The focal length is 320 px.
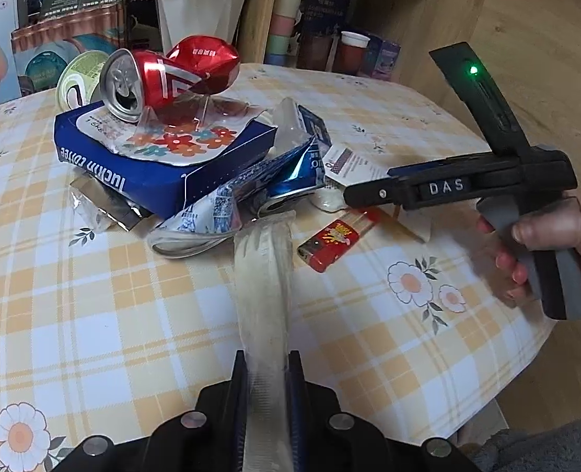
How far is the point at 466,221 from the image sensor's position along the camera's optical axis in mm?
308

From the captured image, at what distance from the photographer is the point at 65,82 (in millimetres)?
244

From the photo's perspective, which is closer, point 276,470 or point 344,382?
point 276,470

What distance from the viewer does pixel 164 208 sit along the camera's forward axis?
17.9cm

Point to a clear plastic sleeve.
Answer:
(263, 290)

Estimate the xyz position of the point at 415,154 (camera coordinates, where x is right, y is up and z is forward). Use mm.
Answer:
(163, 109, 391)

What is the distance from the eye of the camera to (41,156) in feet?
0.808

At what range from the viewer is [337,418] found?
7.3 cm

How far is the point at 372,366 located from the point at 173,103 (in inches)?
8.10

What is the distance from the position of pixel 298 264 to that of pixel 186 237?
80 mm

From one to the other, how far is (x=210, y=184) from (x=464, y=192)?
157mm

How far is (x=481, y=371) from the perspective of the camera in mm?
188

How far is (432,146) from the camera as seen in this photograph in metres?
0.436

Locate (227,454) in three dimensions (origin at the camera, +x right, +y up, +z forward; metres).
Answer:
(-0.014, -0.052, 0.062)

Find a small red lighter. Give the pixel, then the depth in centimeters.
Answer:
(328, 248), 21.8 centimeters

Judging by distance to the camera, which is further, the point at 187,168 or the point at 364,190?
the point at 364,190

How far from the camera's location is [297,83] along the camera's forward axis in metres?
0.489

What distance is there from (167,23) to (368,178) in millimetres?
468

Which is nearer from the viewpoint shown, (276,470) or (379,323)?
(276,470)

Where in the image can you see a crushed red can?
(163, 78)

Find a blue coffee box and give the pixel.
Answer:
(142,175)
